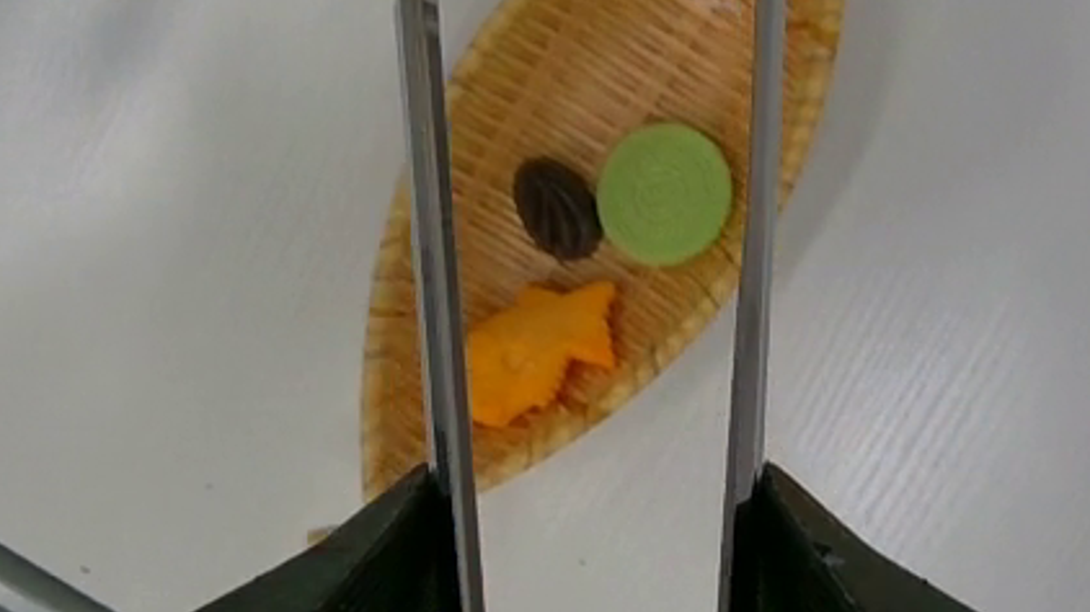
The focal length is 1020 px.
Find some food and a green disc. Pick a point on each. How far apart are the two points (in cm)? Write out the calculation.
Food: pixel (523, 352), depth ≈ 31.9 cm
Green disc: pixel (665, 179), depth ≈ 31.5 cm
Offset in the image plane ≈ 7.0 cm
Depth offset = 31.9 - 31.5 = 0.4 cm
Straight-line distance = √(offset in the image plane² + depth offset²) = √(7.0² + 0.4²) = 7.0 cm
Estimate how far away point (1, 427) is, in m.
0.369
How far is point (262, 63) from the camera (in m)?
0.339
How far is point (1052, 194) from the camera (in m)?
0.327
